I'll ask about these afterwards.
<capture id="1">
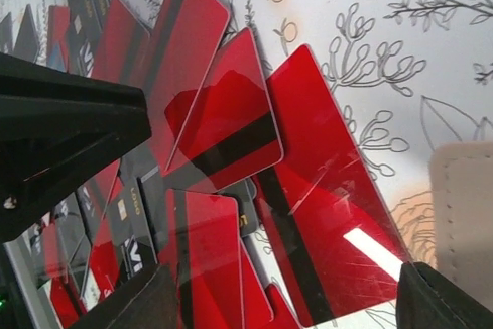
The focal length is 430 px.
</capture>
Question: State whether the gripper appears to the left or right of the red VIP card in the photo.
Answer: Left

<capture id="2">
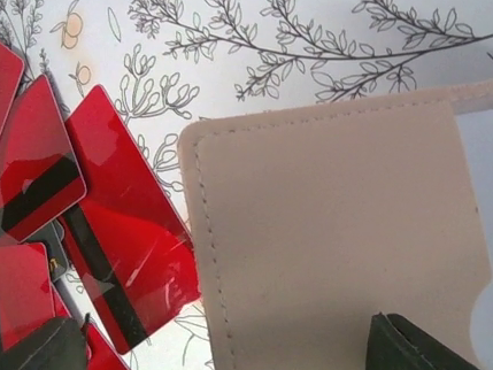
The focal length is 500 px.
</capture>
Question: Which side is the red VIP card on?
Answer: Left

